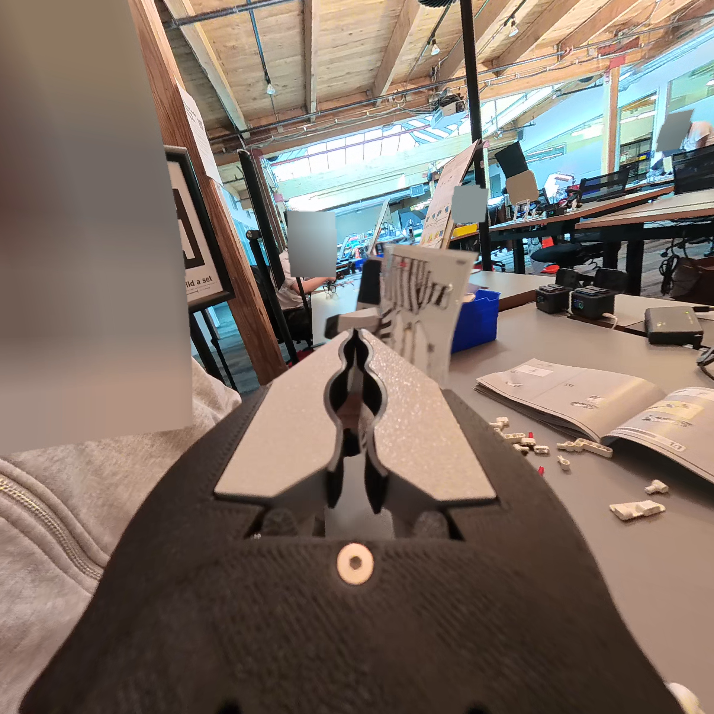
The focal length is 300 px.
range to pixel <130, 476>: 228 millimeters
depth separation pixel <506, 335> to pixel <593, 16>: 4123 millimeters
lens-to-pixel <386, 468> distance: 71 millimeters
estimated depth of pixel <113, 617>: 47 millimeters
